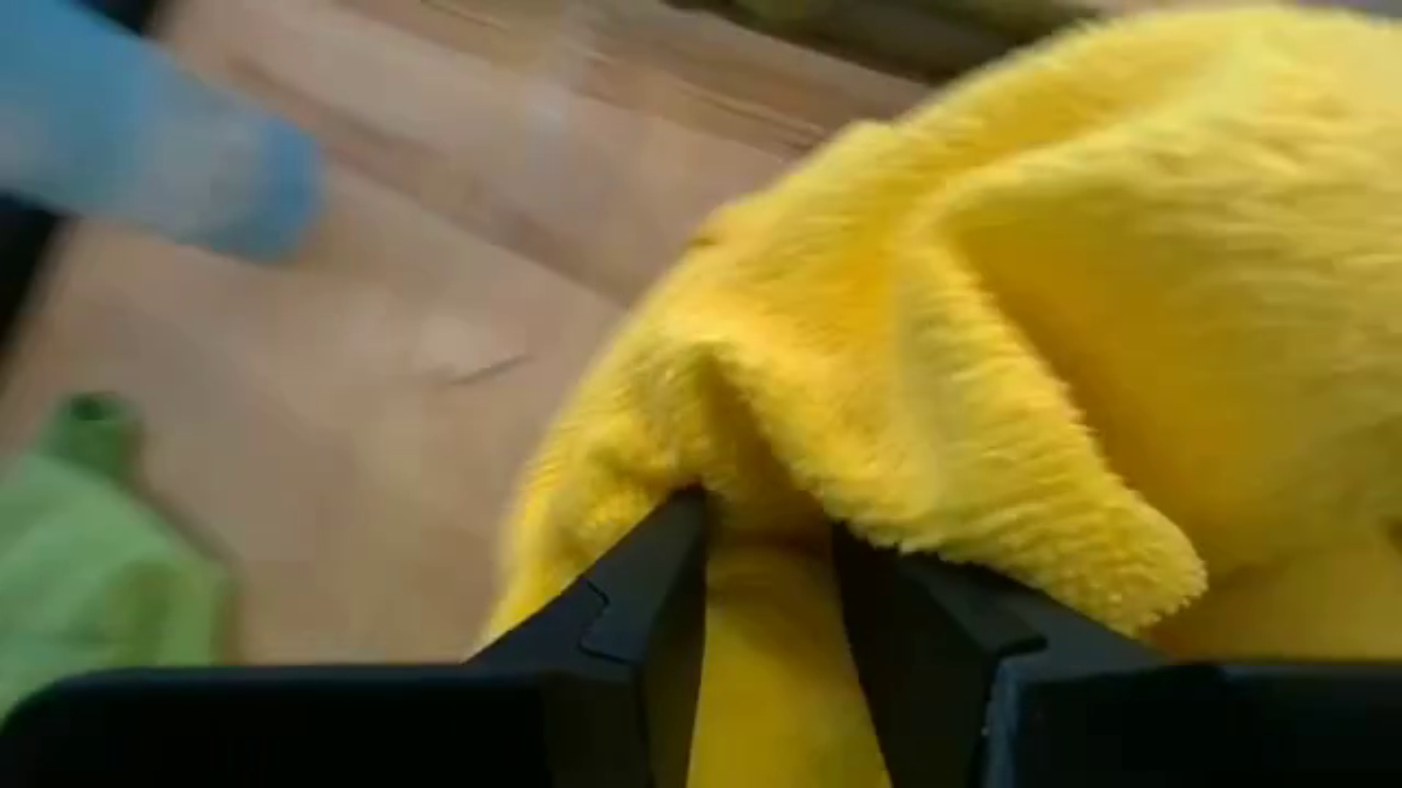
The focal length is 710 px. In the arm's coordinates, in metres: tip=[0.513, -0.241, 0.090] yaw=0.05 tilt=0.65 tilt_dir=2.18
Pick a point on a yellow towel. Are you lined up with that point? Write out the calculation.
Yellow towel: at (765, 515)
Spot straight below the gripper: (782, 519)
Gap right in the image ~ 0.001 m
Gap up in the image ~ 0.000 m
Image right, in the arm's axes = (cos(yaw), sin(yaw)) = (cos(0.05), sin(0.05)) = (0.999, 0.050)
Image up, in the arm's axes = (-sin(yaw), cos(yaw)) = (-0.050, 0.999)
Move = gap right * image right + gap up * image up = 0.001 * (0.999, 0.050) + 0.000 * (-0.050, 0.999) = (0.001, 0.000) m
Goal = tip + move = (0.513, -0.241) + (0.001, 0.000) = (0.514, -0.241) m
Distance to move = sqrt(0.001**2 + 0.000**2) = 0.001 m
Lined up (within 0.02 m)? 0.001 < 0.02, so yes
